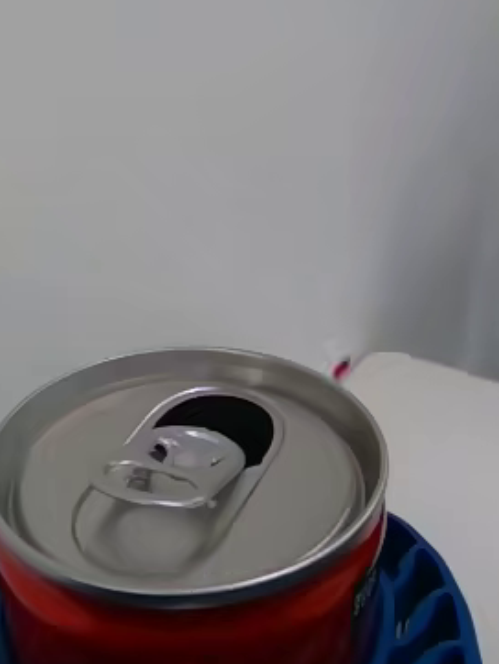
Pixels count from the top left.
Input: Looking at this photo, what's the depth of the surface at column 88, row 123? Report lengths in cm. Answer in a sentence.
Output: Measured from the camera, the surface at column 88, row 123 is 48.7 cm away.
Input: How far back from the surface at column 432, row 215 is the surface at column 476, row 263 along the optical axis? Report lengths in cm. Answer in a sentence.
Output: The front-to-back separation from the surface at column 432, row 215 back to the surface at column 476, row 263 is 24.3 cm.
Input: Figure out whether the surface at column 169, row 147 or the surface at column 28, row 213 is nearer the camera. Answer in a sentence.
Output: Depth-wise, of the surface at column 28, row 213 and the surface at column 169, row 147, the nearer is the surface at column 28, row 213.
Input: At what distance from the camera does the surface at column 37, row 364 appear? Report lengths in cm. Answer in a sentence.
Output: The photo places the surface at column 37, row 364 at a depth of 51.2 cm.
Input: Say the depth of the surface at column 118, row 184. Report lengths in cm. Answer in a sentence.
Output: The range from the camera to the surface at column 118, row 184 is 52.9 cm.
